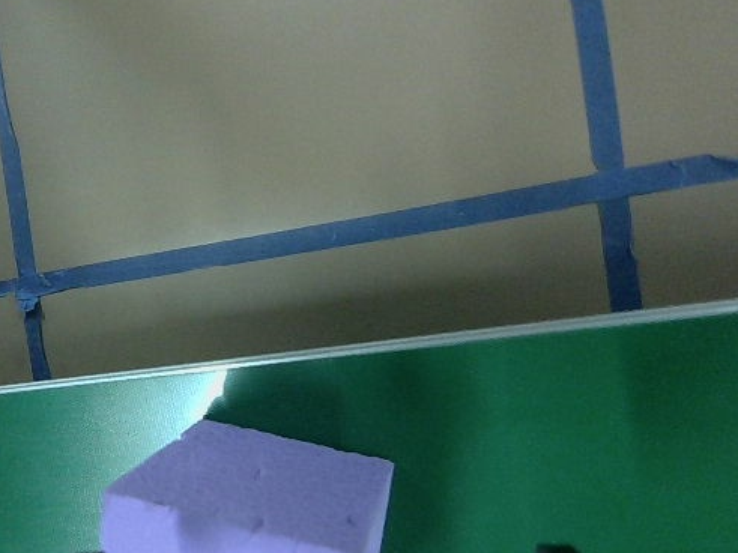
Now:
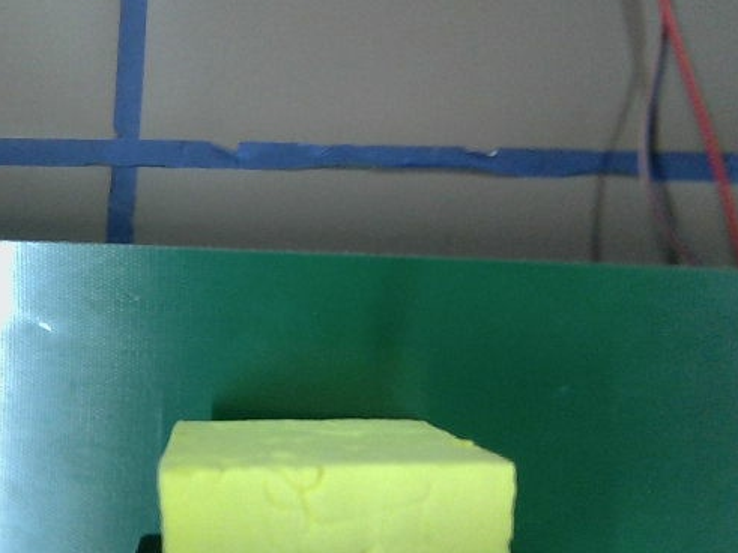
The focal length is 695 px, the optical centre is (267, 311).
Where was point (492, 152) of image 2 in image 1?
out of view
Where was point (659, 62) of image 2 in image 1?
out of view
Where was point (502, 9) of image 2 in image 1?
out of view
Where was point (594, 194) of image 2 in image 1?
out of view
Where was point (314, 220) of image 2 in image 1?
out of view
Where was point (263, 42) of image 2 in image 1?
out of view
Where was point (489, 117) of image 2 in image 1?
out of view
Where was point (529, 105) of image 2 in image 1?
out of view
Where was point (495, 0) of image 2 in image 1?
out of view
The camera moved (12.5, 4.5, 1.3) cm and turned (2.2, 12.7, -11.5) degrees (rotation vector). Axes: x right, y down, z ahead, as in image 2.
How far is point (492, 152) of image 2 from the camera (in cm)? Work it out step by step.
Match in image 1: out of view, so can't triangulate
Depth by eye ≈ 23.9 cm
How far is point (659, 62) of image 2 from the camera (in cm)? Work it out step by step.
Match in image 1: out of view, so can't triangulate
Depth by eye ≈ 23.4 cm
